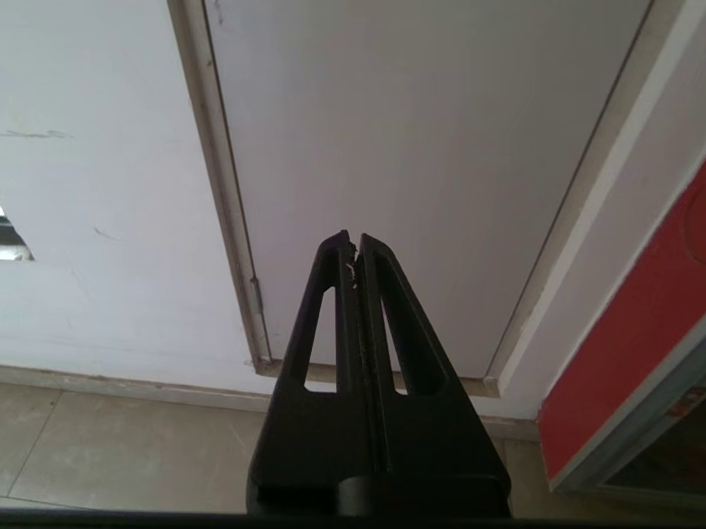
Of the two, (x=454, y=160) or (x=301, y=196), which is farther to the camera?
(x=301, y=196)

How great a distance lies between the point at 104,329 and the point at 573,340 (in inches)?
37.58

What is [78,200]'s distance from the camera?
2.434 feet

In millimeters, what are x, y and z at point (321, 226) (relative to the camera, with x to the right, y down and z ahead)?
(-55, -63, 798)

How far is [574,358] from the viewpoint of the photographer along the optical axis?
925mm

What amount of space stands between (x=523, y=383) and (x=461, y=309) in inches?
9.51

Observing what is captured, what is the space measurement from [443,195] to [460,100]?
15.3cm

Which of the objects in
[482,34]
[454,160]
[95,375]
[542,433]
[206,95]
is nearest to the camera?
[482,34]

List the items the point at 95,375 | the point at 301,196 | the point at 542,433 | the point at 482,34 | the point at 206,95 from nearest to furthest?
the point at 482,34 → the point at 206,95 → the point at 301,196 → the point at 542,433 → the point at 95,375

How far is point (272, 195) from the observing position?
758 millimetres

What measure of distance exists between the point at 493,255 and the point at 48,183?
0.730 m

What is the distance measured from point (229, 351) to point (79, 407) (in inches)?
19.77

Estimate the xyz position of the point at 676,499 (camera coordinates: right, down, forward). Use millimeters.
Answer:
(608, 447, 957)

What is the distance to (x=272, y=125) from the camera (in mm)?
668

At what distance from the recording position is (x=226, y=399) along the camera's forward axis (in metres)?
1.181

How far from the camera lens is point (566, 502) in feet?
3.620

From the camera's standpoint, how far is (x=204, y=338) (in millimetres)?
1011

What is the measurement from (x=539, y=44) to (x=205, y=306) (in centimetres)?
70.3

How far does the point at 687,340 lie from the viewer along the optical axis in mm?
626

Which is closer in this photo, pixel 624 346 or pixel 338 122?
pixel 338 122

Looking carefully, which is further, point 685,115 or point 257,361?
point 257,361

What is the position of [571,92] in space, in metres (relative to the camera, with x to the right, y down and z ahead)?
(0.266, -0.212, 0.614)

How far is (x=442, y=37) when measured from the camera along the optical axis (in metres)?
0.572
